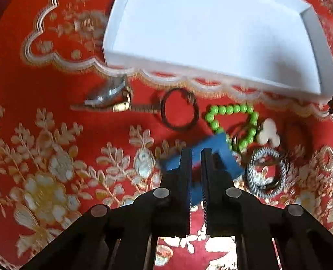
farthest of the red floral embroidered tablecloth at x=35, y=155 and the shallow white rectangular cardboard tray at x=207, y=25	shallow white rectangular cardboard tray
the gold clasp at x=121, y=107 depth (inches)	7.1
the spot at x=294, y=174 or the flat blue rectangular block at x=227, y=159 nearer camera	flat blue rectangular block at x=227, y=159
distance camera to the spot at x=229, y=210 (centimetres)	7.5
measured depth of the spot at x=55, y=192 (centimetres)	17.0
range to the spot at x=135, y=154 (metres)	0.190
